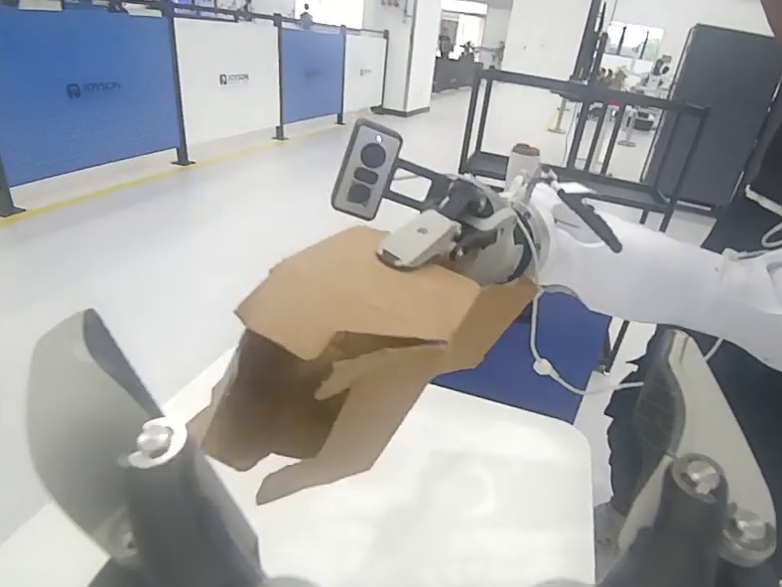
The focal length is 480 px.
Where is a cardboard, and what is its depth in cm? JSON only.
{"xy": [346, 337], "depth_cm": 17.5}
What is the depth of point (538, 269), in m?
0.372
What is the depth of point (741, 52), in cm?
344.1
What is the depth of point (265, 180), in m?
3.825
